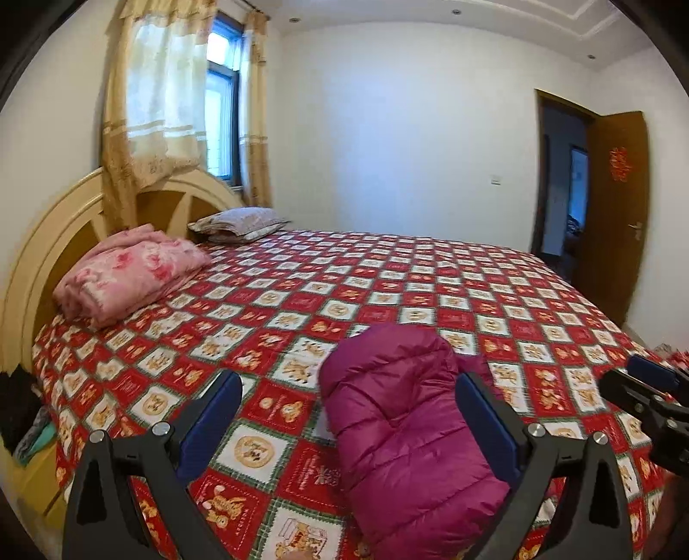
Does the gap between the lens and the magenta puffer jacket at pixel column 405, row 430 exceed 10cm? Yes
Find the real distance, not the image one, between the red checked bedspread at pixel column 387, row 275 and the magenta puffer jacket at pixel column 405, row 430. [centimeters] 67.7cm
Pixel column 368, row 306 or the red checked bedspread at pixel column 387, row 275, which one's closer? Pixel column 368, row 306
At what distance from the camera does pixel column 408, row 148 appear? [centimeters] 202.8cm
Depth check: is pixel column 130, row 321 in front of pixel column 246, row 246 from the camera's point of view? Yes
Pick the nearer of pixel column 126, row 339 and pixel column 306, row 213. Pixel column 126, row 339
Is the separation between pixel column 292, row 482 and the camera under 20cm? No
